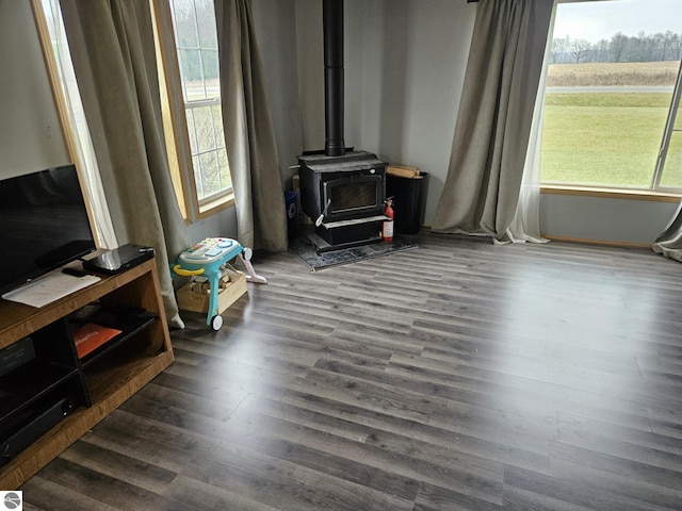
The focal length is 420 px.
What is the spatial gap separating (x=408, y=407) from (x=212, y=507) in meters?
0.94

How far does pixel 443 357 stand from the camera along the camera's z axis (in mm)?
2375

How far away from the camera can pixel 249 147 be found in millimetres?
3520

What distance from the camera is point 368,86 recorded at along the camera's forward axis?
4309 millimetres

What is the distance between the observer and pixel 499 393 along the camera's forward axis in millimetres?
2088

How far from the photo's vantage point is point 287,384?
7.11 ft

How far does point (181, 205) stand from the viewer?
3121mm

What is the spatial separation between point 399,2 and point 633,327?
133 inches

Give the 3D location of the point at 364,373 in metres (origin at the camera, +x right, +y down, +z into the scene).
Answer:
(0.13, 0.63, 2.26)

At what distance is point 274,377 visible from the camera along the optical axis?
2225 millimetres

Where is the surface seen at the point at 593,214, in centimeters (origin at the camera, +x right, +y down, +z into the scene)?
(234, -38, 391)

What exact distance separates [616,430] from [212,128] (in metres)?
3.30

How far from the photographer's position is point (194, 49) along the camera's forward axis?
3.14 m

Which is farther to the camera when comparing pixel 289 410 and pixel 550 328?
pixel 550 328

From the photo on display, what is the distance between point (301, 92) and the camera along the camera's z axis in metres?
4.31

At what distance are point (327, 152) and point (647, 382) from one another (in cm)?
297

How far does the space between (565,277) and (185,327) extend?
2.84m

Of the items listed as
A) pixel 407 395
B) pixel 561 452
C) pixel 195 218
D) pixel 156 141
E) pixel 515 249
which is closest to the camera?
pixel 561 452

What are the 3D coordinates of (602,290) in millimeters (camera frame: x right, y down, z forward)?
(1919, 254, 3090)

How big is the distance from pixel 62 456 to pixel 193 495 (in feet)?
2.12

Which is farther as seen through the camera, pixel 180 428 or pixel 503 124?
pixel 503 124

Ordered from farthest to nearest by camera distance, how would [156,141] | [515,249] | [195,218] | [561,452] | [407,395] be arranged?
[515,249] > [195,218] > [156,141] > [407,395] > [561,452]
